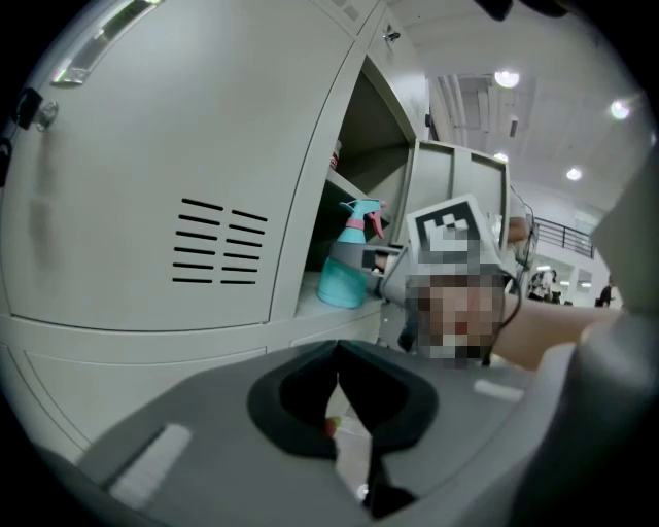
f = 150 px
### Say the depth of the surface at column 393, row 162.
The distance between the lens and the surface at column 393, row 162 is 39.2 centimetres.

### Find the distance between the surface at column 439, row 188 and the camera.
From the viewpoint of this photo, the surface at column 439, row 188 is 30.5 centimetres away.

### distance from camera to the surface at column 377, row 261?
The distance from the camera to the surface at column 377, row 261 comes out to 16.8 centimetres.

